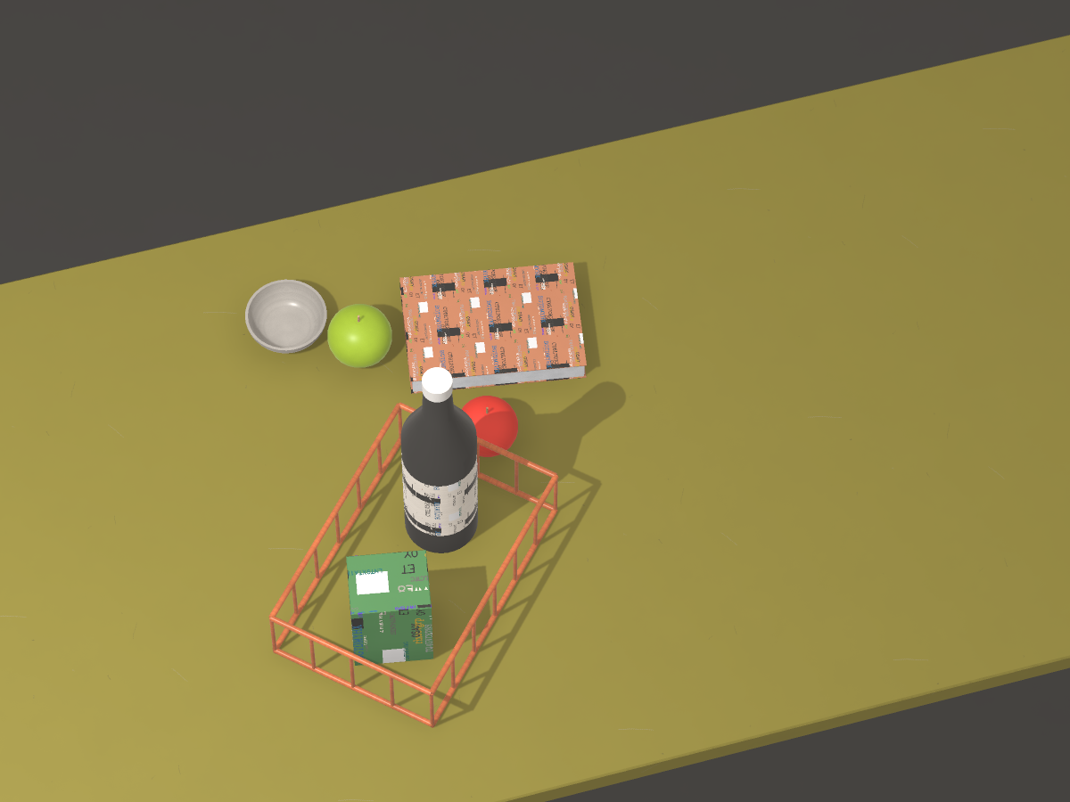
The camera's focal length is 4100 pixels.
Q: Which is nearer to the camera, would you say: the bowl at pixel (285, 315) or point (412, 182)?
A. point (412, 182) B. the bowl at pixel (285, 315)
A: B. the bowl at pixel (285, 315)
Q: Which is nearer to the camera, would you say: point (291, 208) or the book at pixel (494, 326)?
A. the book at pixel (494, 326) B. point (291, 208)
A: A. the book at pixel (494, 326)
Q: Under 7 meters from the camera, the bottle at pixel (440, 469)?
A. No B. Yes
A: B. Yes
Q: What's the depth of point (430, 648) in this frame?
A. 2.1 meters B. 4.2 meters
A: B. 4.2 meters
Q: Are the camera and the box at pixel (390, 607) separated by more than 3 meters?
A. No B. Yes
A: B. Yes
